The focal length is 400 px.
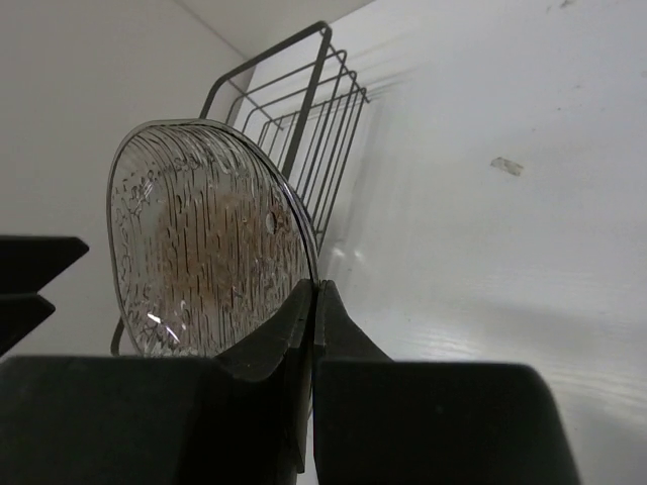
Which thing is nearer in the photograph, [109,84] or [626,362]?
[626,362]

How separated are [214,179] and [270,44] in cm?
67.9

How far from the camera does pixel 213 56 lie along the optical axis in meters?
0.759

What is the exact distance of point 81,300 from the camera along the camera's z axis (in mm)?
608

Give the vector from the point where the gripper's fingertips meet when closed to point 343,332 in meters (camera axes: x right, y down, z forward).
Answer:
(0.008, 0.003, -0.056)

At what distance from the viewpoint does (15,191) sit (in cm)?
54.8

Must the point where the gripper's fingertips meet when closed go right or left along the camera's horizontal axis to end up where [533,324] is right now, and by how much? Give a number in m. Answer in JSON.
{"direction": "right", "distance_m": 0.148}

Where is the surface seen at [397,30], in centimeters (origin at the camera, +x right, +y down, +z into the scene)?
(8.6, -27.6, 52.1)

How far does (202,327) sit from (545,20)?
1.324 feet

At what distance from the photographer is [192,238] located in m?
0.185

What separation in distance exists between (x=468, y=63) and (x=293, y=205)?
1.164ft

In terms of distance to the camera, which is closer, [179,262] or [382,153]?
[179,262]

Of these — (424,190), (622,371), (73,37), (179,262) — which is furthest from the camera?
(73,37)

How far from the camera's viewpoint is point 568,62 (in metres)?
0.337

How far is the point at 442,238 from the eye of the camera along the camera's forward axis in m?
0.357

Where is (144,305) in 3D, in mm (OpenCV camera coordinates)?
(-100, 35, 209)

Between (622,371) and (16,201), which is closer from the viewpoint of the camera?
(622,371)

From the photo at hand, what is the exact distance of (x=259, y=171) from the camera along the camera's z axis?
0.155m

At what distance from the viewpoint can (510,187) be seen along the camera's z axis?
0.331 metres

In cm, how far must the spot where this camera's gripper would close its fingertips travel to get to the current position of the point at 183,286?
8.2

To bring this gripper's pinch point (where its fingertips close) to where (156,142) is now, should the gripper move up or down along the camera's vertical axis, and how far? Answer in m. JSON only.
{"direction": "up", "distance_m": 0.063}

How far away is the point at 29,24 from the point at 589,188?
72.3 cm

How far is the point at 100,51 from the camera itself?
61.9cm

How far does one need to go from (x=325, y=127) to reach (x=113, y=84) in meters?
0.374

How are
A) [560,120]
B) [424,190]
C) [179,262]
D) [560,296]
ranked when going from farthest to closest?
[424,190], [560,120], [560,296], [179,262]

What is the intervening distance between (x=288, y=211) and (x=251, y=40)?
720mm

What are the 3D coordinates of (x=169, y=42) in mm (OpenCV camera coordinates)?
(-289, -349, 696)
